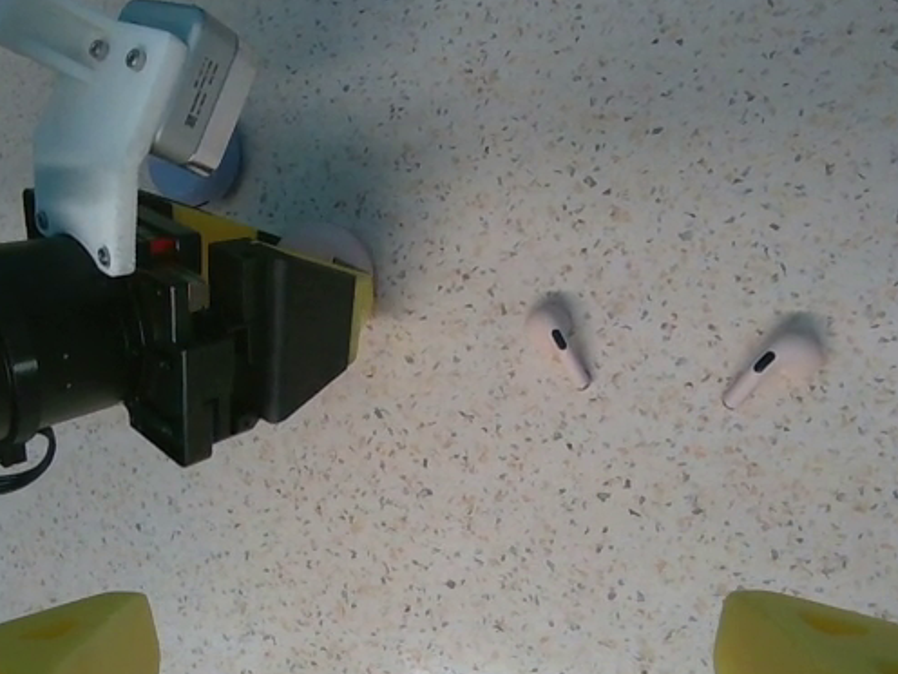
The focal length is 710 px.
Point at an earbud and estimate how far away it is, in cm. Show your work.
Position in the image: (793, 352)
Edges: (722, 400), (817, 337)
Apparent size = sqrt((817 - 722)^2 + (400 - 337)^2) = 114 px
True size ≈ 3.4 cm
Distance from the camera = focal length * true size / apparent size = 710 * 3.4 / 114 = 21.2 cm
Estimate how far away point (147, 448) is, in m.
0.359
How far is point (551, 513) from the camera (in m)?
0.260
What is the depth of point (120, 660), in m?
0.085
